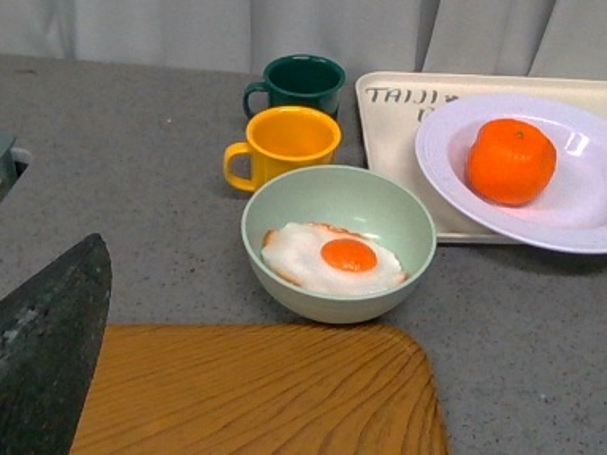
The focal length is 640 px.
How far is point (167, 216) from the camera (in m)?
0.52
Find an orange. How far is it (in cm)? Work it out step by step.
Pixel: (511, 160)
Edges: (472, 145), (549, 180)
Apparent size = √((549 - 472)² + (180 - 145)²) = 85 px
Actual size ≈ 6.9 cm
Depth = focal length × actual size / apparent size = 640 × 6.9 / 85 = 52.0 cm
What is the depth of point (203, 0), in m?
0.69
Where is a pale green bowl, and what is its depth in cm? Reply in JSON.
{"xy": [355, 200], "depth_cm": 49.5}
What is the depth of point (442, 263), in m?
0.50
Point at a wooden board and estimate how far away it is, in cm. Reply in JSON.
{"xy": [292, 417], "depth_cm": 36.2}
